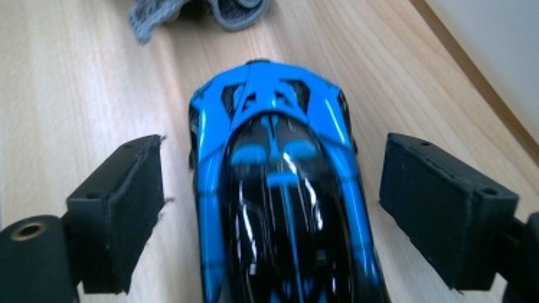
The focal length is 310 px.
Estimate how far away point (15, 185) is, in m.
0.141
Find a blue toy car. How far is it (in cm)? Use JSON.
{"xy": [288, 247], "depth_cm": 9.9}
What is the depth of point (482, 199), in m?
0.060
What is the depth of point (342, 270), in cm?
9.8
